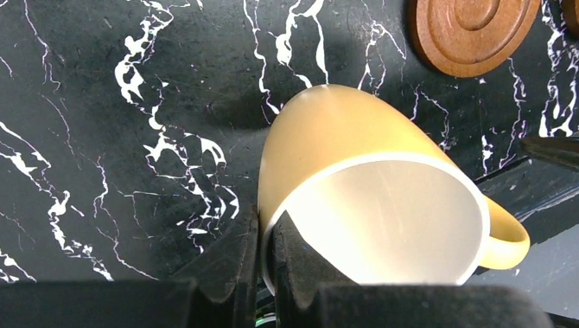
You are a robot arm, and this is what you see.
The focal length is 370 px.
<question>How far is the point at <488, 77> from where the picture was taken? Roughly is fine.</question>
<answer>Roughly 33 centimetres.</answer>
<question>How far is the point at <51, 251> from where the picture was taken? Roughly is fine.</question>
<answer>Roughly 27 centimetres.</answer>
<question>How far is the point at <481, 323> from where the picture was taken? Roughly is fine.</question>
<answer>Roughly 3 centimetres.</answer>
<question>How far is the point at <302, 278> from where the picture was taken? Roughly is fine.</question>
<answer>Roughly 8 centimetres.</answer>
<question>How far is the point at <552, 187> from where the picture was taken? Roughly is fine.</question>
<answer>Roughly 41 centimetres.</answer>
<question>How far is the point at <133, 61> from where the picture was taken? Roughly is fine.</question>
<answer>Roughly 24 centimetres.</answer>
